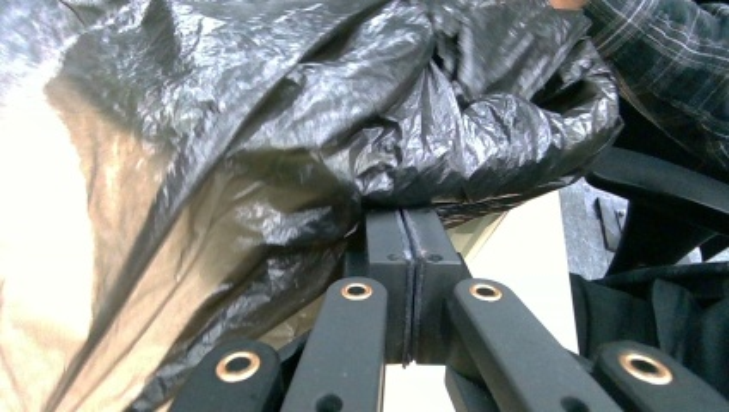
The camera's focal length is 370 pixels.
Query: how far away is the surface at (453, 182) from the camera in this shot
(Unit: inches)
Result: 4.5 inches
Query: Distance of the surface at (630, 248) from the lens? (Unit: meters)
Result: 0.523 meters
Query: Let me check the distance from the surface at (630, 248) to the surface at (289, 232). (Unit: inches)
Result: 22.9 inches
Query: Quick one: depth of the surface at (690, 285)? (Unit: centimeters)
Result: 40.6 centimeters
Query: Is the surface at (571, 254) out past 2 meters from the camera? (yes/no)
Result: no
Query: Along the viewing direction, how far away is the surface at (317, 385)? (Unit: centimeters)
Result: 5.0 centimeters
